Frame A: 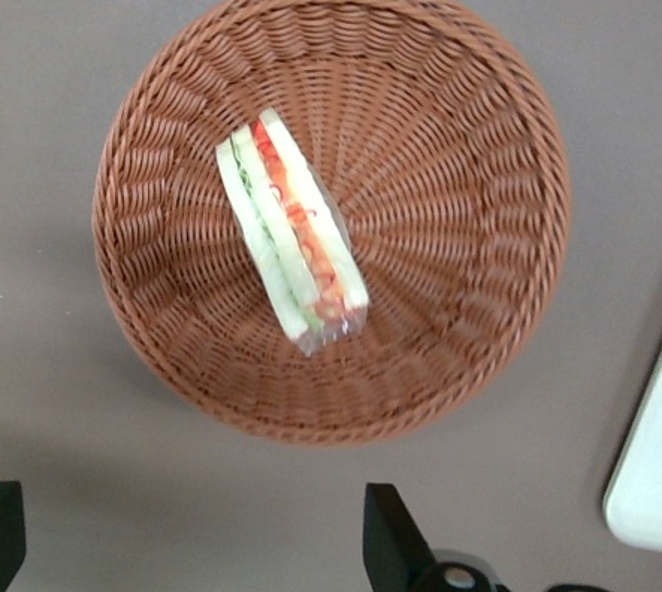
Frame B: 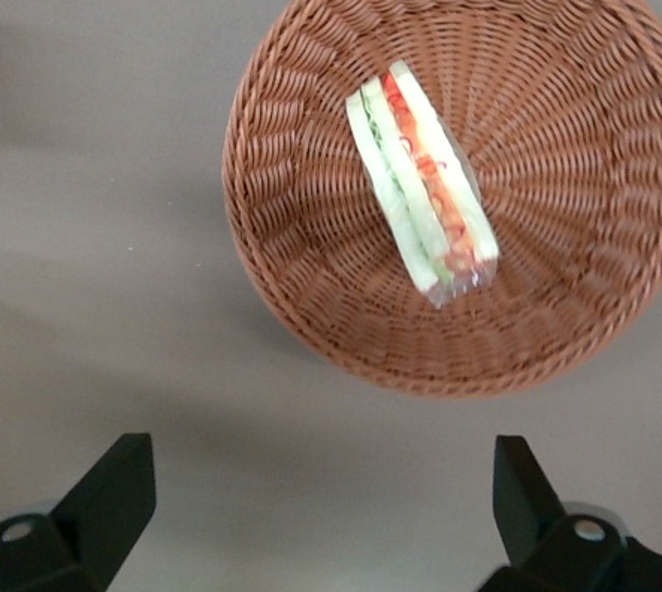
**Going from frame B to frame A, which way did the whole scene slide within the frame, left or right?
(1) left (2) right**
1

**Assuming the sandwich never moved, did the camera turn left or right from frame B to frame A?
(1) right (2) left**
1

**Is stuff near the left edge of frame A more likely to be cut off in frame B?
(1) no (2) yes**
1

